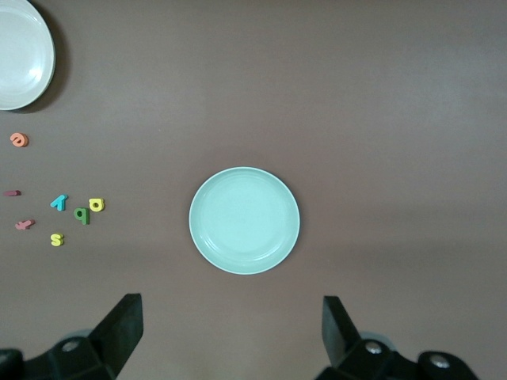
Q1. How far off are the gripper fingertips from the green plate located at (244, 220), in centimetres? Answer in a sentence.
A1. Right now, the green plate located at (244, 220) is 40.5 cm from the gripper tips.

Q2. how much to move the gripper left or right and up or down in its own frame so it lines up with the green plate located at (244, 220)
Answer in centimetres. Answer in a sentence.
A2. To center the green plate located at (244, 220) on the tool axis, the gripper moves 0.6 cm left and 4.1 cm down.

